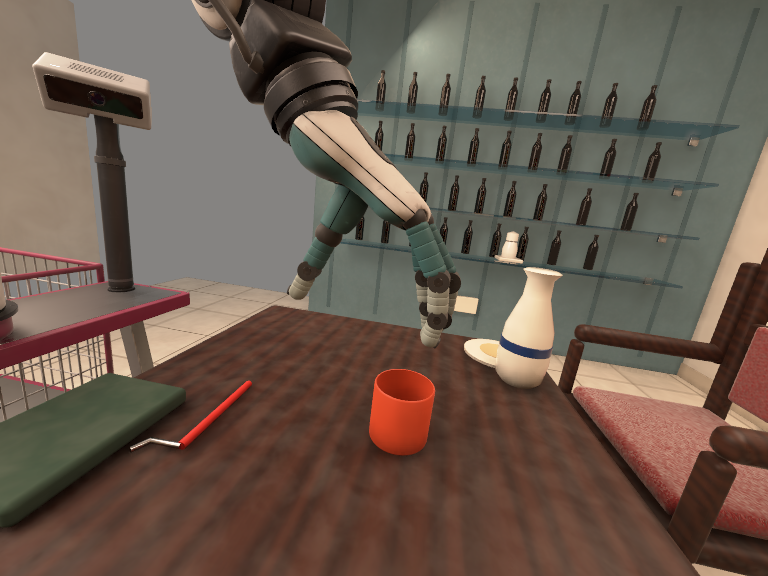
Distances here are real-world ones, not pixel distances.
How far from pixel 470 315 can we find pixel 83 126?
5002 mm

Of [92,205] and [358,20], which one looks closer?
[358,20]

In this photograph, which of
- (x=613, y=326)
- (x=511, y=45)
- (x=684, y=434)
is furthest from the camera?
(x=613, y=326)

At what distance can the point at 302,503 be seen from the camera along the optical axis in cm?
35.2

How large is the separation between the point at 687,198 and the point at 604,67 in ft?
4.113

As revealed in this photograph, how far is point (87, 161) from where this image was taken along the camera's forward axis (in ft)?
12.231

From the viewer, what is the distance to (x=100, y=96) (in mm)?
545

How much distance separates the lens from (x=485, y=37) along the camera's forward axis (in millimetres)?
2468

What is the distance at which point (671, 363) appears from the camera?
277.2cm

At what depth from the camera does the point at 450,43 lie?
2515 millimetres

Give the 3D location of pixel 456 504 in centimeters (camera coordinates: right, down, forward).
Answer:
(8.9, 26.6, 37.3)

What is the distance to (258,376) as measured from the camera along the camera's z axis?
1.954 feet

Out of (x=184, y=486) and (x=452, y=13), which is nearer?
(x=184, y=486)

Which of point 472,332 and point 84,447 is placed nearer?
point 84,447

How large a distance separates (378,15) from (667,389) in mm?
3920

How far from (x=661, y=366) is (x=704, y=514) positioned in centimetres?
290.6

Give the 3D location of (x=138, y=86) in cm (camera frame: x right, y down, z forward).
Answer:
(-46.8, -38.4, 57.9)

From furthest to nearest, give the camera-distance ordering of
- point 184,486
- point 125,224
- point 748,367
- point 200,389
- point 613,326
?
point 613,326, point 748,367, point 125,224, point 200,389, point 184,486

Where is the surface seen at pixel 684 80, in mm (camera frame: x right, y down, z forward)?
(2300, -1588, 2324)

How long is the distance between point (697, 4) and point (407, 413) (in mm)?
3658

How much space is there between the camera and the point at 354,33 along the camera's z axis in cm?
261.2

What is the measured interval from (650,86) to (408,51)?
1930 mm

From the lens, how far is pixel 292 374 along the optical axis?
0.617 metres
